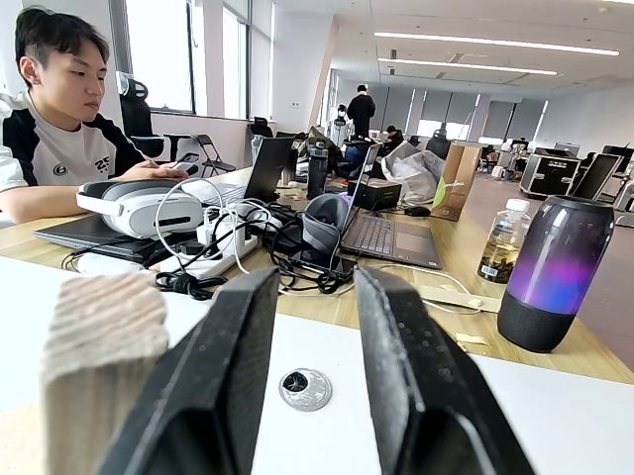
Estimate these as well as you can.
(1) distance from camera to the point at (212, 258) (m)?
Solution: ~0.554 m
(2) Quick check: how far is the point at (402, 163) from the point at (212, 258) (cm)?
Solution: ~123.8 cm
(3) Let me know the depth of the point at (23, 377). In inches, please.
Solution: ~12.1 in
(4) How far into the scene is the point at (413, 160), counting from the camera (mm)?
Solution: ~1498 mm
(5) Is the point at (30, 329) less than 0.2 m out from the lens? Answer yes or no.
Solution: no
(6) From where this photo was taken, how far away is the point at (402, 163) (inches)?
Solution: ~59.6 in
